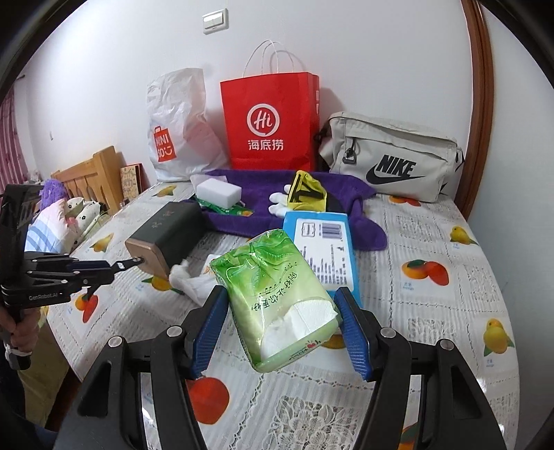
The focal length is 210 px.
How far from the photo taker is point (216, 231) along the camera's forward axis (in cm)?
37.4

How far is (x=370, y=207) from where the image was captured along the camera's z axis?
0.421 m

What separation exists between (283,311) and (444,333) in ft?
0.776

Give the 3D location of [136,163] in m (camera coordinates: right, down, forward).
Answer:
(-0.687, -0.342, 0.800)

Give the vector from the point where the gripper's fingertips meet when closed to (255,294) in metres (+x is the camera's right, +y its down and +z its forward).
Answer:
(-0.015, -0.005, -0.020)

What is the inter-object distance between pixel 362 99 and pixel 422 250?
43.4 centimetres

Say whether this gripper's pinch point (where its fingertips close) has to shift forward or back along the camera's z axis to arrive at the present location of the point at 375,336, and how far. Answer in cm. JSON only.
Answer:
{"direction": "back", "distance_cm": 5.8}

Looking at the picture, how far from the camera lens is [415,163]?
398mm

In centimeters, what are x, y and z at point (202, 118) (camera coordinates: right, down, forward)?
(-22.0, -32.2, 49.8)

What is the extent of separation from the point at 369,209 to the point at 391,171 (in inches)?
4.45

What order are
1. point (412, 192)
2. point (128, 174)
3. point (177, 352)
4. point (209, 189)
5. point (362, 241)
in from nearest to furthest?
point (177, 352), point (362, 241), point (209, 189), point (412, 192), point (128, 174)

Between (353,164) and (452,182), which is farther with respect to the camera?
(452,182)

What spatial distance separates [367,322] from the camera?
3.16 inches

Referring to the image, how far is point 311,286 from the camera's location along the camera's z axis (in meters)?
0.109

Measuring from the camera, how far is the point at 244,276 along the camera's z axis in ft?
0.392

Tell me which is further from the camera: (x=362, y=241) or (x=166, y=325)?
(x=362, y=241)

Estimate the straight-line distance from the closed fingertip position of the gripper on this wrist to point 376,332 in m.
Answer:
0.067

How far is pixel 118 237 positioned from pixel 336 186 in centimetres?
50.7

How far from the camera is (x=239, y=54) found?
1.511 ft

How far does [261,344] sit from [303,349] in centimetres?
1.9

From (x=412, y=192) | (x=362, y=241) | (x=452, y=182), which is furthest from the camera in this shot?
(x=452, y=182)

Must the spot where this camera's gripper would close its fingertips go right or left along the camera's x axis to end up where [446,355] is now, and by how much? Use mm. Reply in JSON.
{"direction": "right", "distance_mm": 61}

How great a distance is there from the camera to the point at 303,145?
47.9cm

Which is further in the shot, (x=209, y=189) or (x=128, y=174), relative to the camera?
(x=128, y=174)

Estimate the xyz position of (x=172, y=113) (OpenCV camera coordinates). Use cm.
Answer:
(-28.2, -31.5, 43.3)

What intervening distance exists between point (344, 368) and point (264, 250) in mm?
153

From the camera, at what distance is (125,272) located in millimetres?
291
